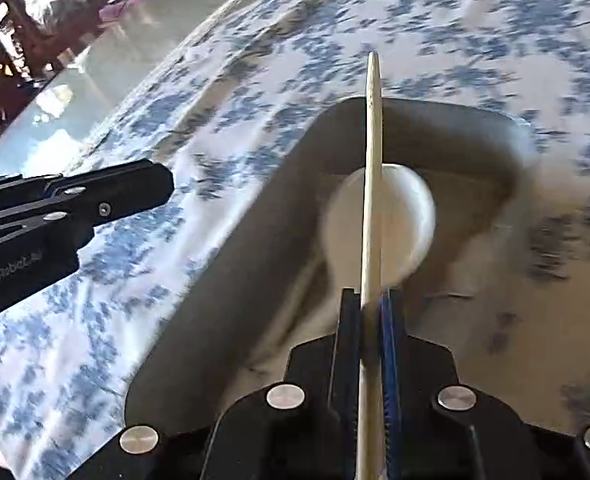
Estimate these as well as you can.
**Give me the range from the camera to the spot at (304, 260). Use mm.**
264 mm

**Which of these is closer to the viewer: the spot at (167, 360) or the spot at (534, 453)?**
the spot at (534, 453)

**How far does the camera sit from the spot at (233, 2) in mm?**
586 mm

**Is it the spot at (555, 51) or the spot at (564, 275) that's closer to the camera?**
the spot at (564, 275)

